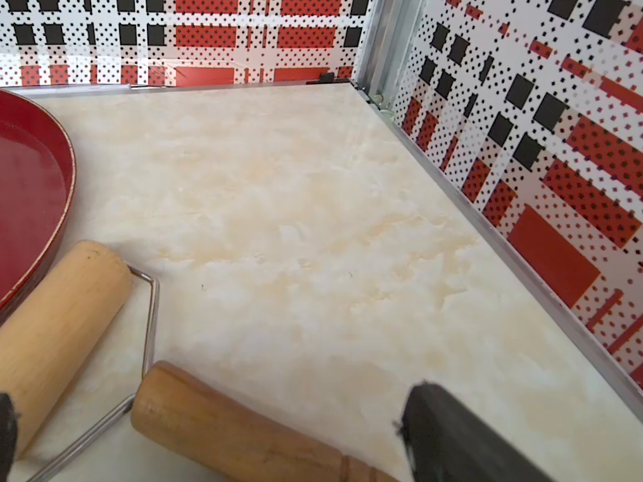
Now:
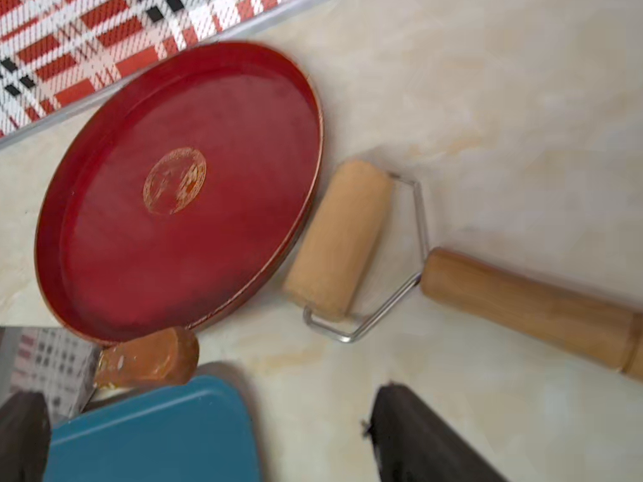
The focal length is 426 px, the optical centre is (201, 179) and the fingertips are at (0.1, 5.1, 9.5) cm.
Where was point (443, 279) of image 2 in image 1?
[157, 405]
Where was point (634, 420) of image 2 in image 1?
out of view
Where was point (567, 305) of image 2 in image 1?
[284, 445]
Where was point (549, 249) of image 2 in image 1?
[271, 378]
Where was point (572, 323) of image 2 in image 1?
[286, 469]
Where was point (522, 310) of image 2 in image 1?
[239, 451]
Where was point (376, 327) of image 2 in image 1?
[58, 475]
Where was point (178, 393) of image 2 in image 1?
out of view
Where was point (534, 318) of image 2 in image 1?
[250, 461]
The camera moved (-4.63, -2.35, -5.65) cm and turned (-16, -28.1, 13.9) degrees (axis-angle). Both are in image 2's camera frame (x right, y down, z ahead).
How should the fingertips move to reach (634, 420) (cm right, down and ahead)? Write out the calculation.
Match in image 1: out of view, so can't triangulate
Depth ≈ 19.1 cm
Right of the camera ≈ 19.5 cm
Down from the camera ≈ 10.1 cm
Offset = (right, down, depth) − fingertips = (19.5, 10.1, 19.1) − (0.1, 5.1, 9.5) = (19.4, 5.0, 9.6) cm
Would closing now pinch that exact spot? no
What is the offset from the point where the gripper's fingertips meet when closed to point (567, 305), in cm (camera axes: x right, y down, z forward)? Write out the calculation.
Match in image 1: (284, 445)
Lens distortion: small, but non-square pixels can throw off triangulation
Depth ≈ 19.9 cm
Right of the camera ≈ 17.1 cm
Down from the camera ≈ 5.5 cm
Offset = (right, down, depth) − fingertips = (17.1, 5.5, 19.9) − (0.1, 5.1, 9.5) = (17.0, 0.4, 10.4) cm
Would closing now pinch that exact spot? no
